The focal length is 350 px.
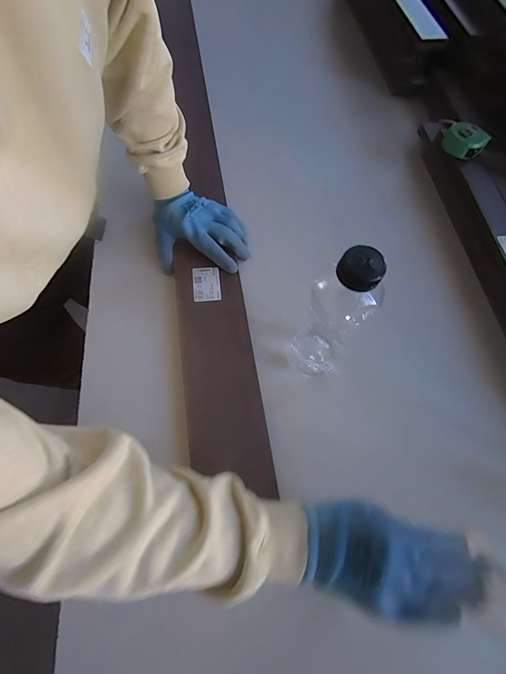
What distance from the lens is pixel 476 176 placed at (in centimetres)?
60.4

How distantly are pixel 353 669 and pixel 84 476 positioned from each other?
1.084 ft

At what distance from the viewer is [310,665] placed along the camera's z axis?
34.9 cm

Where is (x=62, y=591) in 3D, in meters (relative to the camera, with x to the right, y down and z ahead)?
(-0.128, 0.171, 0.230)

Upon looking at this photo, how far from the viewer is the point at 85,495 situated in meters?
0.237

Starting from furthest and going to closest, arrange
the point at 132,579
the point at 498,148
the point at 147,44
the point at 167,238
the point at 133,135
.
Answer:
the point at 498,148 > the point at 167,238 > the point at 133,135 > the point at 147,44 > the point at 132,579

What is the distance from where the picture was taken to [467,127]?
2.059 feet

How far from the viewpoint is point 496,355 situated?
1.822ft

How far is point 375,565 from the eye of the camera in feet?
0.971

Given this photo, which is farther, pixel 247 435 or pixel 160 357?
pixel 160 357

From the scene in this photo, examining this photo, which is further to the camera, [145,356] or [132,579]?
[145,356]

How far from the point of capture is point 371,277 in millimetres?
301

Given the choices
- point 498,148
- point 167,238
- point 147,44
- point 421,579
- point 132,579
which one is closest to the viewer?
point 132,579

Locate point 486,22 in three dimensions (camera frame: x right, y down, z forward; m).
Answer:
(0.497, -0.671, 0.747)

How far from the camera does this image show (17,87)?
0.216m

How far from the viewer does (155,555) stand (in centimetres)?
25.8

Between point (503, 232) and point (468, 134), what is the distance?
0.203 meters

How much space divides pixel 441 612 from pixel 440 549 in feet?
0.196

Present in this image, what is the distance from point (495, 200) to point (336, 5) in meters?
0.879

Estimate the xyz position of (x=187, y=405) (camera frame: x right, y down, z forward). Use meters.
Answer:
(-0.086, 0.089, 0.450)

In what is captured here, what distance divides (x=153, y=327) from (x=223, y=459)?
233mm

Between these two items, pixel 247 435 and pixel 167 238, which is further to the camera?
pixel 167 238

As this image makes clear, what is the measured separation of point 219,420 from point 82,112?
34.1 centimetres
